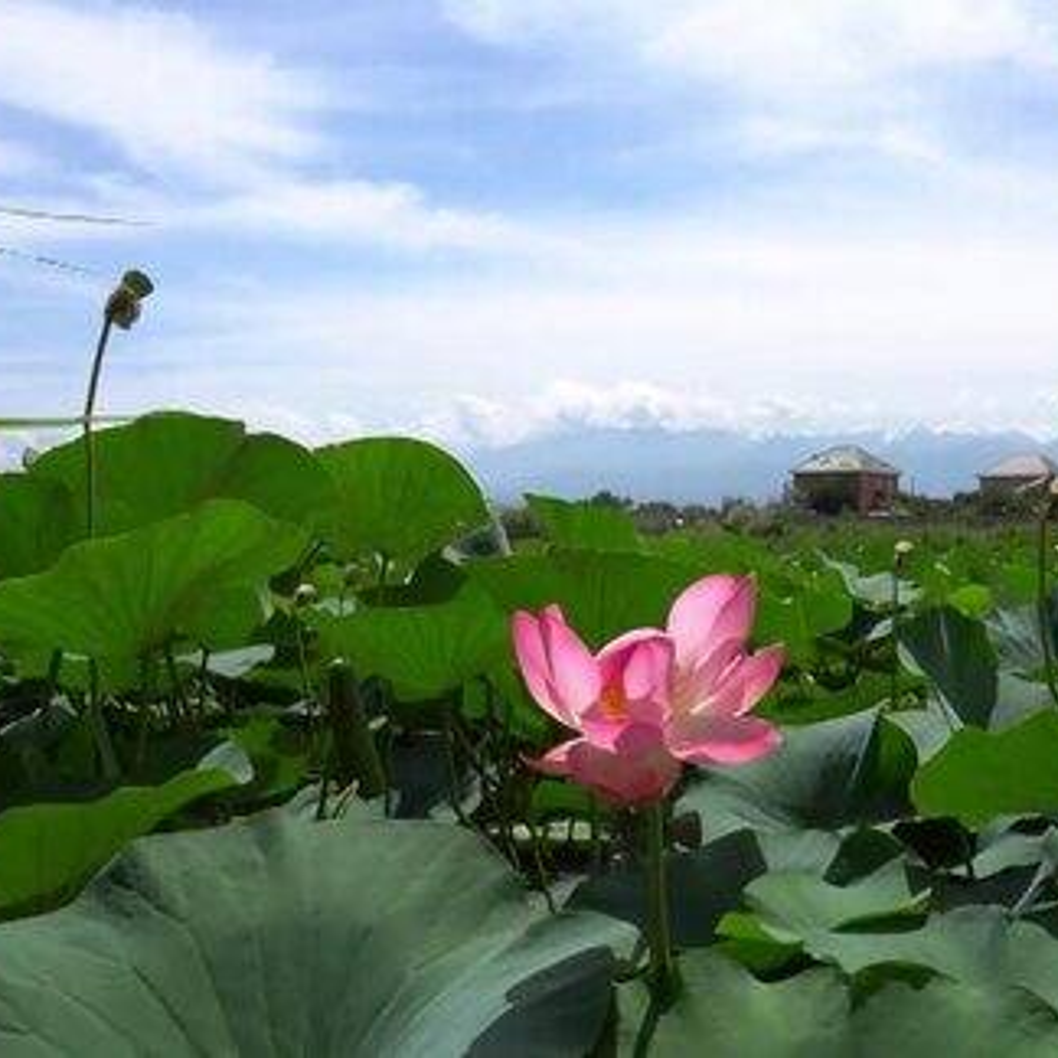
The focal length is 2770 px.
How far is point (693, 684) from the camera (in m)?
2.255
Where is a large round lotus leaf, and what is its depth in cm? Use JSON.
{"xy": [17, 850], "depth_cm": 253.9}
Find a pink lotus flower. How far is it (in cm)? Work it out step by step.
Location: (654, 693)
Edges: (543, 710), (782, 661)
Span in pixels = √((782 - 543)² + (710 - 661)²) = 244 px
Physical span ≈ 19.6 cm
Depth = focal length × physical span / span in pixels = 2770 × 19.6 / 244 = 222.5 cm
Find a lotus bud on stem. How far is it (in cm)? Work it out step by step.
Location: (122, 321)
Edges: (86, 533), (132, 269)
Span in pixels = √((132 - 86)² + (533 - 269)²) = 268 px
Physical span ≈ 30.0 cm
Depth = focal length × physical span / span in pixels = 2770 × 30.0 / 268 = 310.1 cm
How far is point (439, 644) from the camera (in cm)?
302.4
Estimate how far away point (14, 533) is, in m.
3.232
